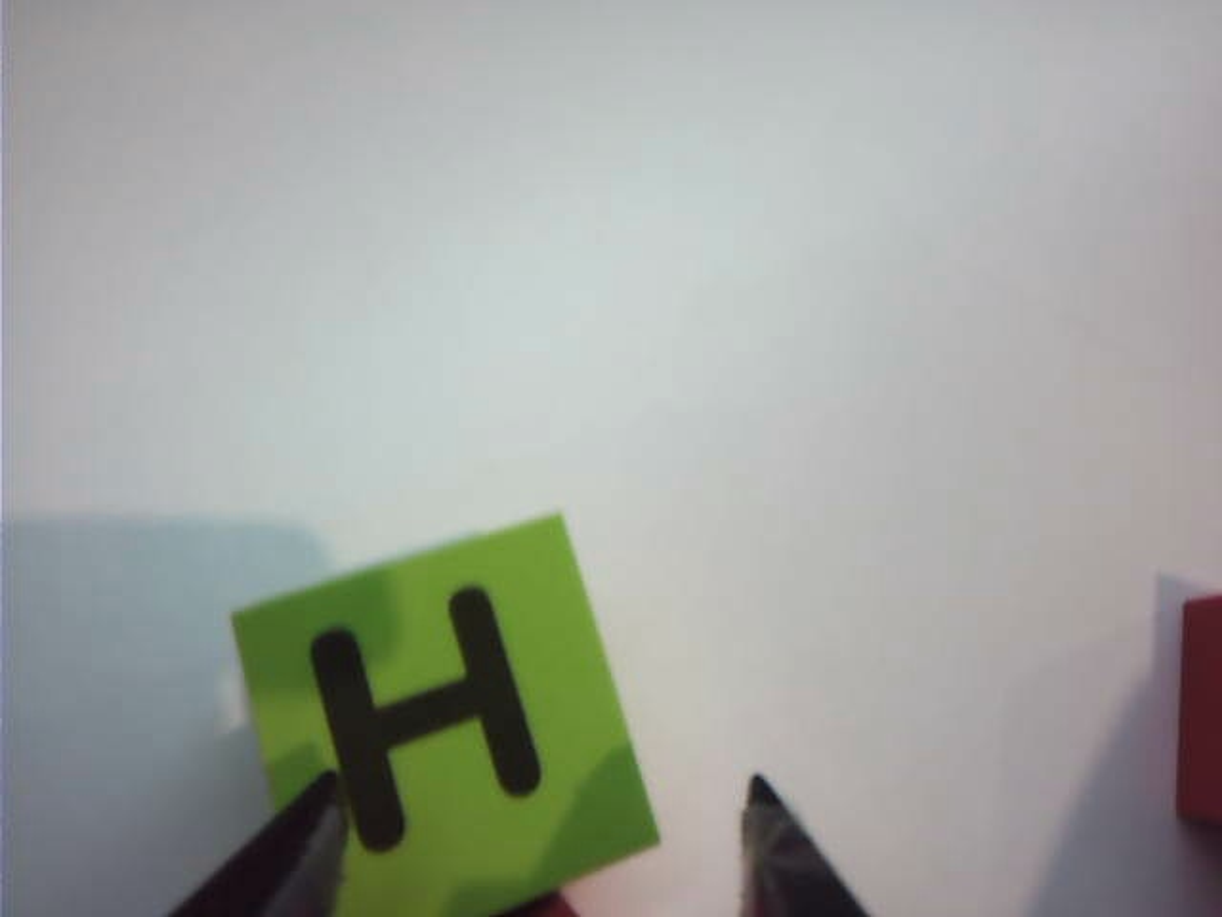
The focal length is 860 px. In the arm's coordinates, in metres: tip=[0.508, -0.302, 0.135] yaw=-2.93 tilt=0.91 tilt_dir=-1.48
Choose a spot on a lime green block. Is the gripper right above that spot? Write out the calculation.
Lime green block: pixel (442, 698)
Where the gripper would land: (525, 809)
Offset right in the image ~ -0.013 m
Offset up in the image ~ 0.014 m
Image right, in the arm's axes = (cos(yaw), sin(yaw)) = (cos(-2.93), sin(-2.93)) = (-0.978, -0.210)
Image up, in the arm's axes = (-sin(yaw), cos(yaw)) = (0.210, -0.978)
Move = offset right * image right + offset up * image up = -0.013 * (-0.978, -0.210) + 0.014 * (0.210, -0.978) = (0.016, -0.011) m
Goal = tip + move = (0.508, -0.302) + (0.016, -0.011) = (0.524, -0.313) m
Distance to move = sqrt(0.016**2 + (-0.011)**2) = 0.019 m
Lined up (within 0.02 m)? 0.019 < 0.02, so yes
